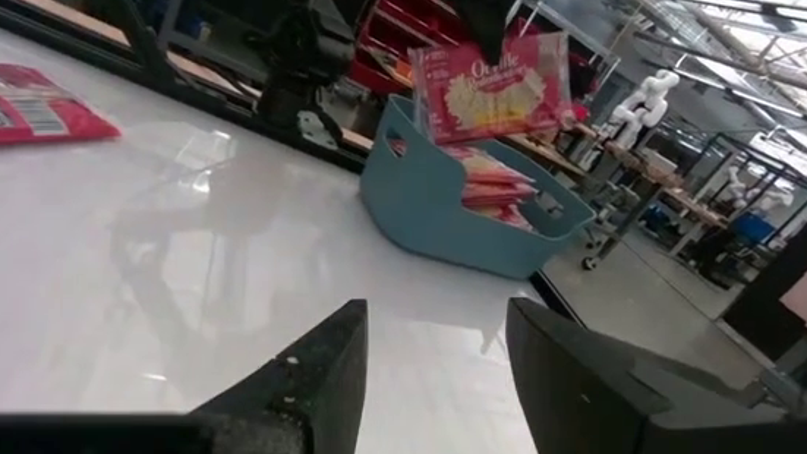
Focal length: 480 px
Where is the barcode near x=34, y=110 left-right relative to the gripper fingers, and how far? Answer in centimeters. It comes to 28.0 cm to the left.
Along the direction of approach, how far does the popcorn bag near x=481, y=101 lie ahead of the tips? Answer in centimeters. I'd say 44.1 cm.
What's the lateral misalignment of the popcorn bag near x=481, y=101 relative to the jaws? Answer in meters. 0.088 m to the right to line up with the popcorn bag near x=481, y=101.
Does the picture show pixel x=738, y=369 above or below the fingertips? Pixel x=738, y=369 appears below the fingertips in the picture.
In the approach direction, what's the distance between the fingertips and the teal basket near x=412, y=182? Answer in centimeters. Something like 37.4 cm.
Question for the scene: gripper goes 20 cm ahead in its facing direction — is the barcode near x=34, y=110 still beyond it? yes
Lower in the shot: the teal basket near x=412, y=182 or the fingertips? The fingertips are lower in the shot.
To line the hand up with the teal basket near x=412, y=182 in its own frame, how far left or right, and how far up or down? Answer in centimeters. To center the teal basket near x=412, y=182 on the tool axis, the gripper moves 1.1 cm to the right and 6.3 cm down.
